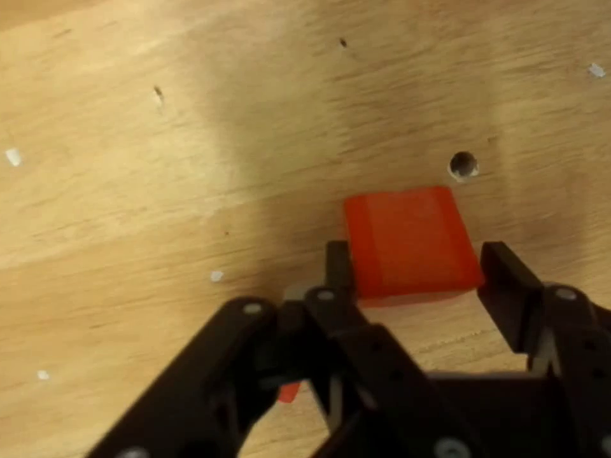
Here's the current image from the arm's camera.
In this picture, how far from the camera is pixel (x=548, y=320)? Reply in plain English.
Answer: Around 10.6cm.
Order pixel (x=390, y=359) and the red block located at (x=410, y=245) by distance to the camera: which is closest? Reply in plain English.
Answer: Should be pixel (x=390, y=359).
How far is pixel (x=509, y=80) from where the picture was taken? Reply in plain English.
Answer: About 16.0cm from the camera.
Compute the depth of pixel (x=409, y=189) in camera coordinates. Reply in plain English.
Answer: 16.6cm, roughly.
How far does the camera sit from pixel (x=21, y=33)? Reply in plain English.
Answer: Depth: 16.2cm.
